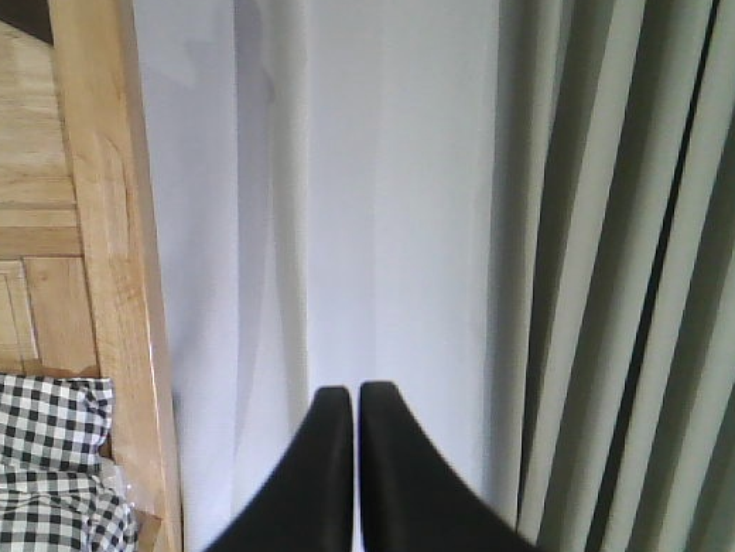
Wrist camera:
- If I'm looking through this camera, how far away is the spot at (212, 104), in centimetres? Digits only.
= 80.9
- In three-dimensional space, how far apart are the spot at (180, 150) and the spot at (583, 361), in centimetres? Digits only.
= 66.5
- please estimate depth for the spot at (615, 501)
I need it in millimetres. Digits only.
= 1127
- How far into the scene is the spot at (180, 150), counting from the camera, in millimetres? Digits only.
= 822
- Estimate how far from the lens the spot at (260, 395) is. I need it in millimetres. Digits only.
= 906
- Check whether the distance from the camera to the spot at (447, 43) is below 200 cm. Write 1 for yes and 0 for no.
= 1
